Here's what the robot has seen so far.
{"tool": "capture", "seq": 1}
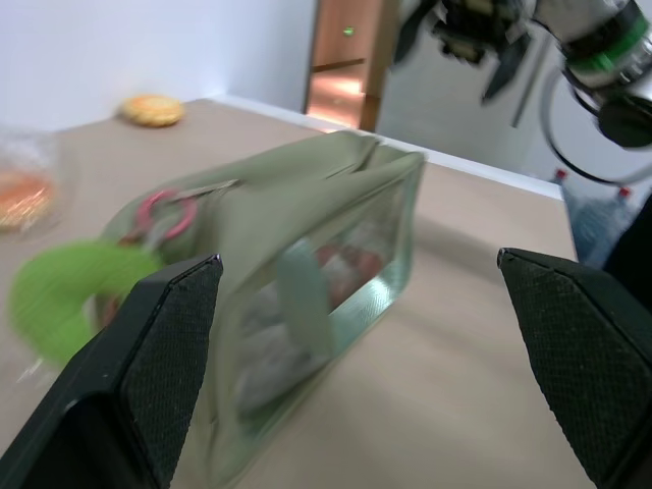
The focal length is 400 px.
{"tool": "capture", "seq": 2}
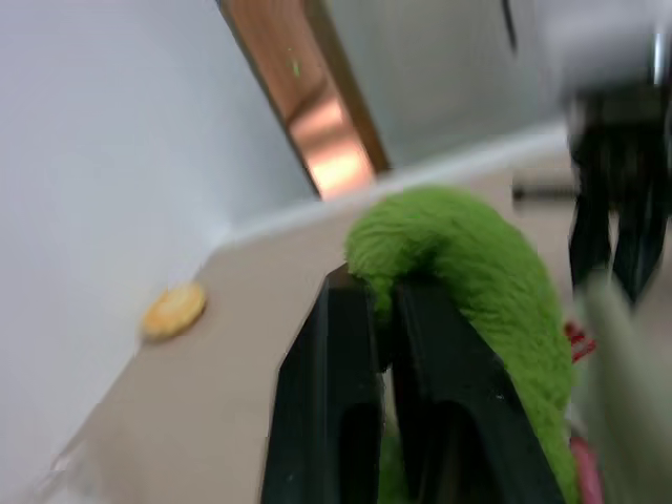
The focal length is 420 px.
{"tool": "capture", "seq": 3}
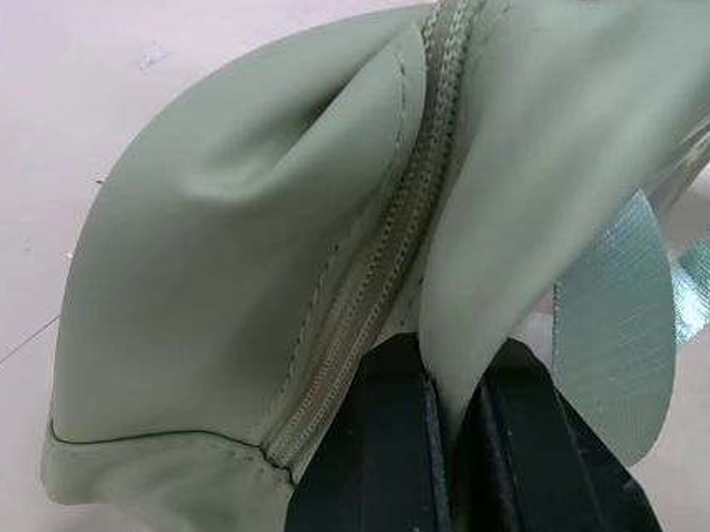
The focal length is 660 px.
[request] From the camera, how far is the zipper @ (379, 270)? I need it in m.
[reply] 0.095 m
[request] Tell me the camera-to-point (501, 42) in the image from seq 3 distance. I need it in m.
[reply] 0.085 m
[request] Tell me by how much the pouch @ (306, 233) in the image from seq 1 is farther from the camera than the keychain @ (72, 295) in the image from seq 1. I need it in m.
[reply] 0.040 m
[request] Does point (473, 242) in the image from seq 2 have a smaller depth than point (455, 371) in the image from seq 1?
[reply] Yes
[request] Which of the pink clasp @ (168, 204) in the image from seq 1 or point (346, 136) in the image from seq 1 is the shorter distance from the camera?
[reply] The pink clasp @ (168, 204) in the image from seq 1
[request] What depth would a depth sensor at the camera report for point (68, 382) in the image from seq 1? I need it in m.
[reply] 0.057 m
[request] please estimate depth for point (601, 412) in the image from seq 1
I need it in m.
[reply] 0.065 m
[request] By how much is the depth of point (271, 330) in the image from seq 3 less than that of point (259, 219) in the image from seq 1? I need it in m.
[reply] 0.078 m
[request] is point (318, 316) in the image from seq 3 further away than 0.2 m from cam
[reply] No
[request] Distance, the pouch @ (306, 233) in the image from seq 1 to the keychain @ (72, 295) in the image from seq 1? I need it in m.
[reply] 0.101 m
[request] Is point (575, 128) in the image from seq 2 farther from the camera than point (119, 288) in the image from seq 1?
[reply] Yes
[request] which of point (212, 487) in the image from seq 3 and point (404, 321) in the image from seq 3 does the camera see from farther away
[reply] Point (212, 487) in the image from seq 3
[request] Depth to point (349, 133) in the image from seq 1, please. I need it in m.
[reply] 0.318 m
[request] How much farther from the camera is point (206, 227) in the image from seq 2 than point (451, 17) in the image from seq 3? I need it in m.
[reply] 0.764 m
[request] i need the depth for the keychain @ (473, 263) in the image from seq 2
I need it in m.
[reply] 0.082 m
